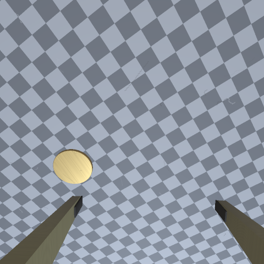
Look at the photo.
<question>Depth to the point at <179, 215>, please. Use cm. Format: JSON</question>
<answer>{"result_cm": 13.8}</answer>
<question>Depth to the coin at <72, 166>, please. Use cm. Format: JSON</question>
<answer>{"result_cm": 12.2}</answer>
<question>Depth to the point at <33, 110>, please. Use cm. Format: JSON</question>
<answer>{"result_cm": 11.1}</answer>
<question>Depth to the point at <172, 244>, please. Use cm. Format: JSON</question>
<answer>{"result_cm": 14.9}</answer>
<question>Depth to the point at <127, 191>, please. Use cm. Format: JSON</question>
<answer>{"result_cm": 13.1}</answer>
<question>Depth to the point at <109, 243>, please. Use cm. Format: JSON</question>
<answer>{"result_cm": 14.9}</answer>
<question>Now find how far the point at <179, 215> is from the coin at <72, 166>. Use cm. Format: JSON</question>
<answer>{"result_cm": 8.1}</answer>
